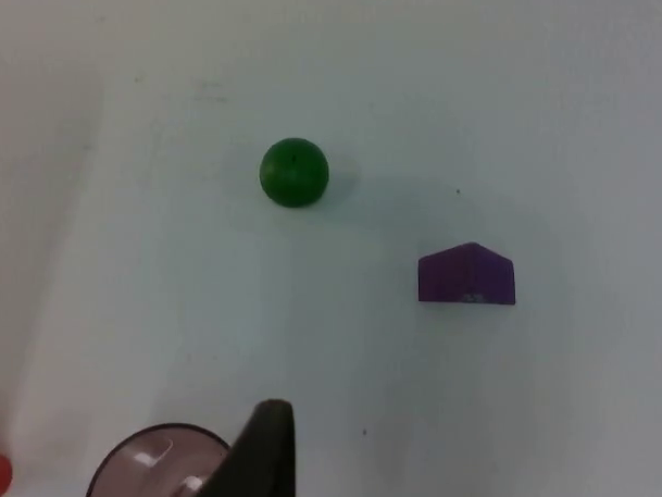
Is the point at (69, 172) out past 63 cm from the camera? no
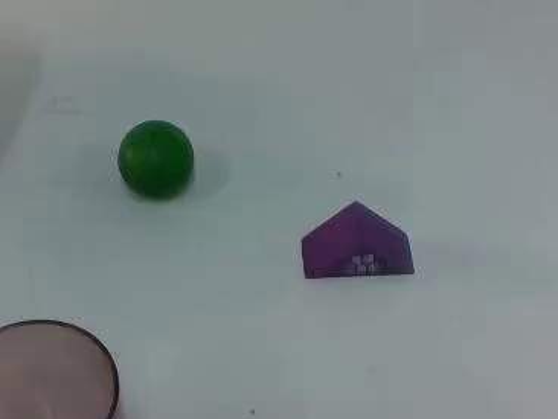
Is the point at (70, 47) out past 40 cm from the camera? yes
